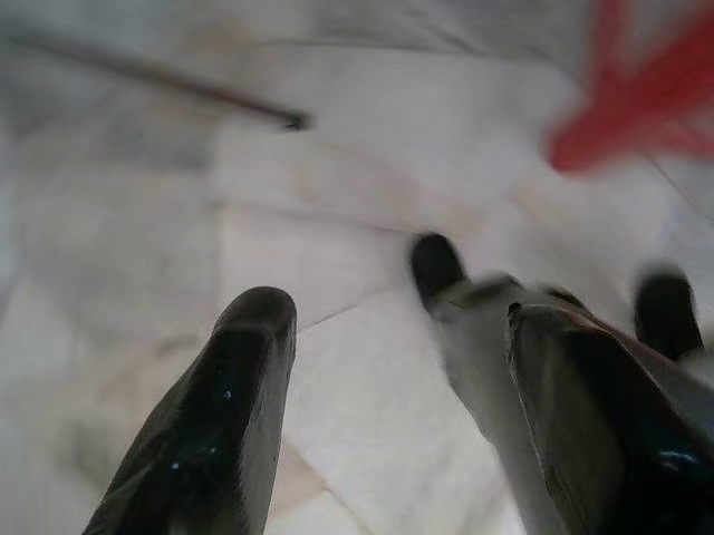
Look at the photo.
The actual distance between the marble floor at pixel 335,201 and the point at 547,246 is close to 11.9 inches.
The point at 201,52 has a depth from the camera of 29.8 inches.
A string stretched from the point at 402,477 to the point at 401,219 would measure 14.5 inches.
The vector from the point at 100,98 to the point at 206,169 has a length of 11.9 inches.
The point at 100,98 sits 31.3 inches from the camera.
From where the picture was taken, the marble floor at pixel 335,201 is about 25.3 inches away.
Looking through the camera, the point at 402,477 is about 25.4 inches away.
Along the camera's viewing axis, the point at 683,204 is 24.0 inches out.
